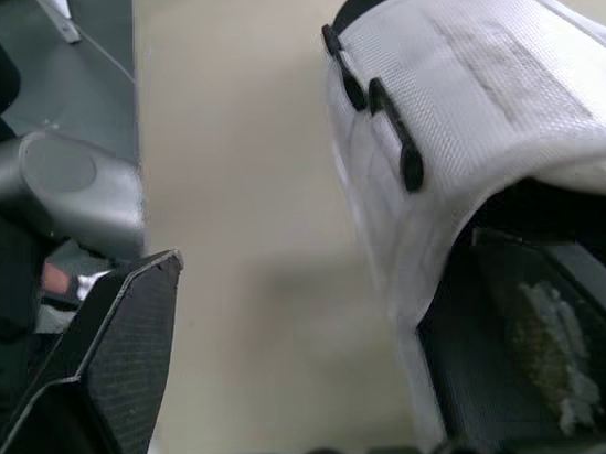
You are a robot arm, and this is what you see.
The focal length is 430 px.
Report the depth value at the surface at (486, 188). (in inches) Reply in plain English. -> The surface at (486, 188) lies at roughly 3.0 inches from the camera.
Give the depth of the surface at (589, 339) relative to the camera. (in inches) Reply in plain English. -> The depth of the surface at (589, 339) is 2.5 inches.
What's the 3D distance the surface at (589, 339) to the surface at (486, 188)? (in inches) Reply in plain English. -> In the real scene, the surface at (589, 339) and the surface at (486, 188) are separated by 1.1 inches, point to point.
